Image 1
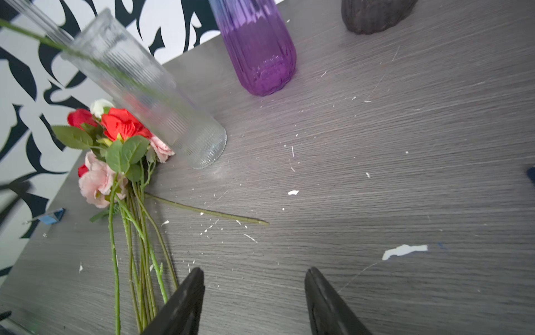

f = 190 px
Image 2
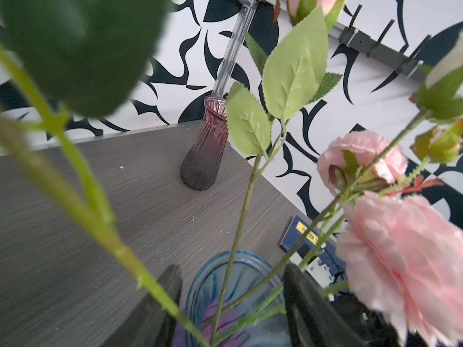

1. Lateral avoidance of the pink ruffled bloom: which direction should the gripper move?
Left.
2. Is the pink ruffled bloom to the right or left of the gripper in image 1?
Left.
